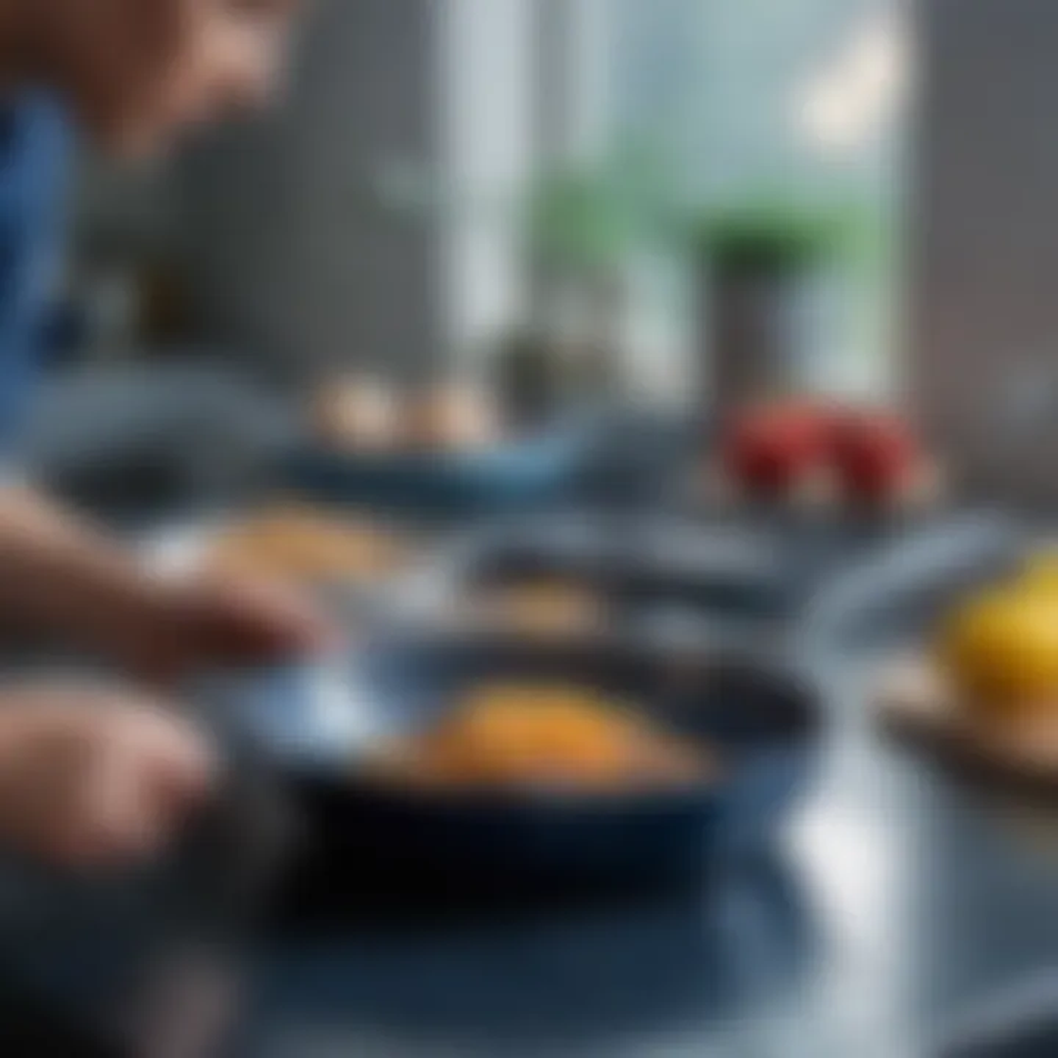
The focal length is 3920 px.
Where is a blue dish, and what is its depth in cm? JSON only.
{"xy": [534, 822], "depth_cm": 184.8}
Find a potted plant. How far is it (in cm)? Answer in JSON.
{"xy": [761, 294], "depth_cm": 300.6}
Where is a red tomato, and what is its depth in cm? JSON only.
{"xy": [775, 447], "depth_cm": 273.3}
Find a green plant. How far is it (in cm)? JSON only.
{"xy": [776, 237], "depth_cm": 300.4}
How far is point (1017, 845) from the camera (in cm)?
198.0
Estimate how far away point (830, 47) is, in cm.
319.7
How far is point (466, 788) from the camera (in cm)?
189.3
